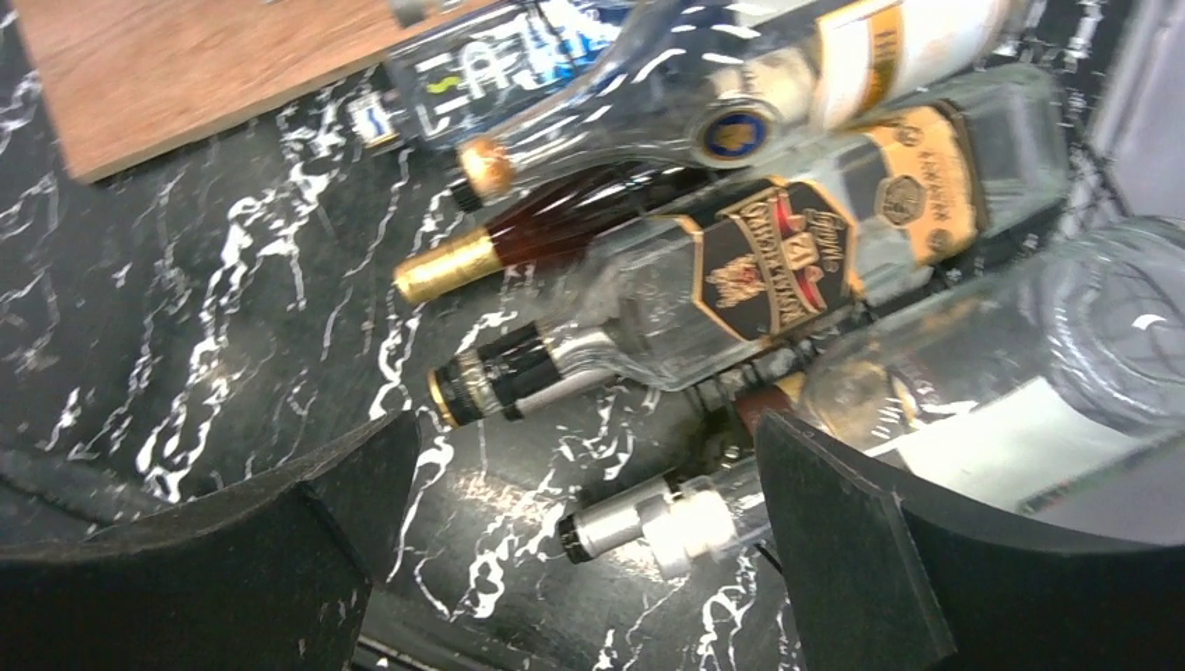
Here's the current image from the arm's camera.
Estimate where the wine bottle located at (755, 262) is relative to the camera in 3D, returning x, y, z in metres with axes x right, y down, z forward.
(0.063, -0.031, 0.235)
